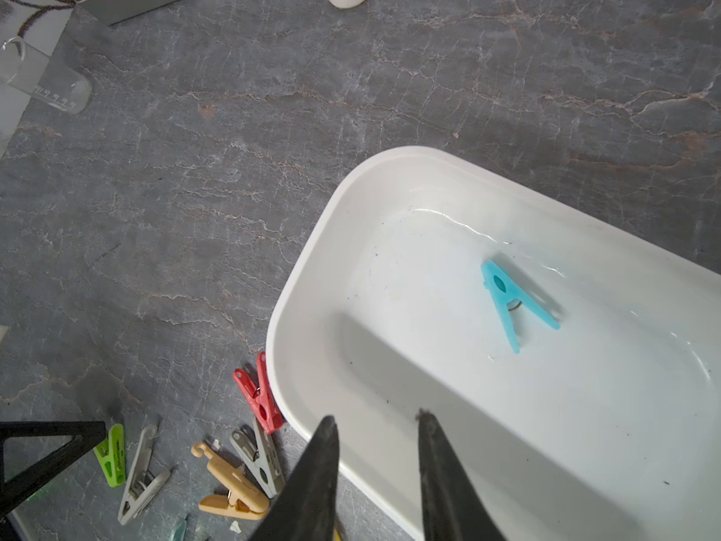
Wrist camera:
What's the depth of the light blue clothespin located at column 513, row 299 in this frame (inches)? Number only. 7.4
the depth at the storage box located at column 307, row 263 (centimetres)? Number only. 17.8
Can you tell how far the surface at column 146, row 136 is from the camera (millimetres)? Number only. 333
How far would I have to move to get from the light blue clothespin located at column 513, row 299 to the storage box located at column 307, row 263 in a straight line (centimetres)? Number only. 12.8
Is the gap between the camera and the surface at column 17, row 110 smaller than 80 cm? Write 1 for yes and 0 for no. 1
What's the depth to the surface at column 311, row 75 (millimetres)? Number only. 272
